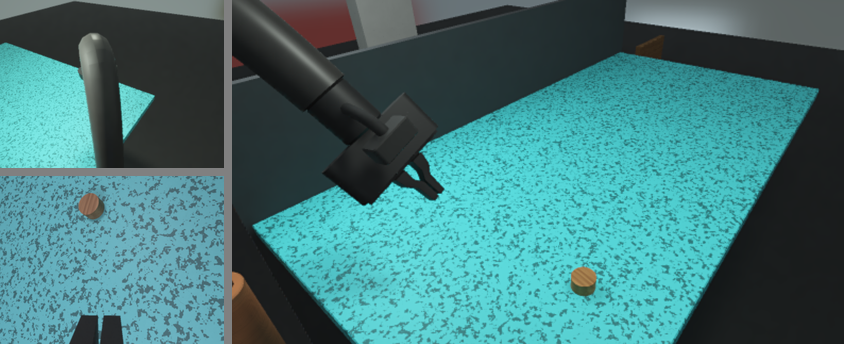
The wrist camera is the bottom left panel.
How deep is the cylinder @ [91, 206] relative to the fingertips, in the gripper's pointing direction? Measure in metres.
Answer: Around 0.249 metres.
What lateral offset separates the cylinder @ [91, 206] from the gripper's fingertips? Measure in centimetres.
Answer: Left: 3.9 centimetres.
